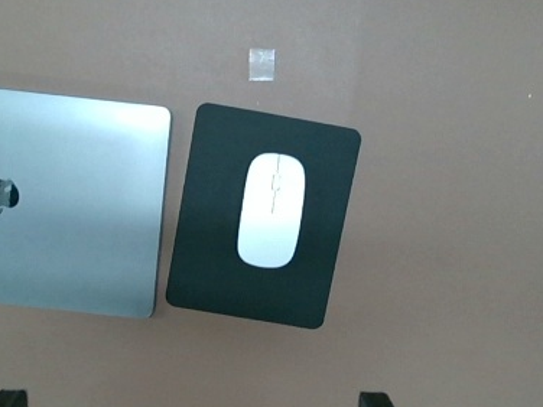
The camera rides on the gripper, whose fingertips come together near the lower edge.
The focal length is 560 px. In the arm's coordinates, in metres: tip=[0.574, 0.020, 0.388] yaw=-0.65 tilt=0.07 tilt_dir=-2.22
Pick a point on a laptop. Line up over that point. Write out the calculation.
Laptop: at (2, 195)
Where the gripper would land: (219, 194)
Offset right in the picture ≈ -0.210 m
Offset up in the picture ≈ 0.006 m
Picture right, in the arm's axes = (cos(yaw), sin(yaw)) = (cos(-0.65), sin(-0.65)) = (0.796, -0.605)
Picture up, in the arm's axes = (-sin(yaw), cos(yaw)) = (0.605, 0.796)
Move = offset right × picture right + offset up × picture up = -0.210 × (0.796, -0.605) + 0.006 × (0.605, 0.796) = (-0.164, 0.132) m
Target = tip + move = (0.574, 0.020) + (-0.164, 0.132) = (0.410, 0.152) m
Length of the move = √((-0.164)² + 0.132²) = 0.211 m
Already lined up (within 0.02 m)? 0.211 ≥ 0.02, so no
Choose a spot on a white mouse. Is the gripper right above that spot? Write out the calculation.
White mouse: at (275, 184)
Where the gripper would land: (219, 194)
Offset right in the picture ≈ 0.054 m
Offset up in the picture ≈ 0.010 m
Picture right, in the arm's axes = (cos(yaw), sin(yaw)) = (cos(-0.65), sin(-0.65)) = (0.796, -0.605)
Picture up, in the arm's axes = (-sin(yaw), cos(yaw)) = (0.605, 0.796)
Move = offset right × picture right + offset up × picture up = 0.054 × (0.796, -0.605) + 0.010 × (0.605, 0.796) = (0.049, -0.025) m
Target = tip + move = (0.574, 0.020) + (0.049, -0.025) = (0.623, -0.005) m
Length of the move = √(0.049² + (-0.025)²) = 0.055 m
Lined up (within 0.02 m)? 0.055 ≥ 0.02, so no
